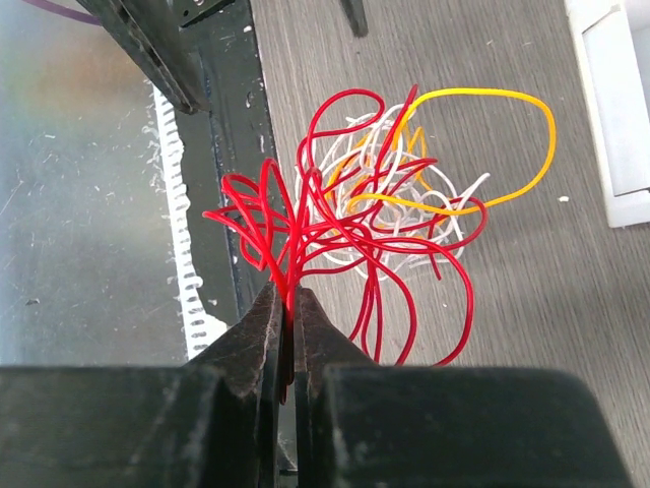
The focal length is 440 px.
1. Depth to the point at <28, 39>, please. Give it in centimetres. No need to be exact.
55 centimetres
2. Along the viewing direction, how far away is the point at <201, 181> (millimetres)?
400 millimetres
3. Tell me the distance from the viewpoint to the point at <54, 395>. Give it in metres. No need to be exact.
0.03 metres
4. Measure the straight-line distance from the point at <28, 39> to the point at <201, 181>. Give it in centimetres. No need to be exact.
38 centimetres
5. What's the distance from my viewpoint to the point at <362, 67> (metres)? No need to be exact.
0.34 metres
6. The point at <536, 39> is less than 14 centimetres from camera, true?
nope
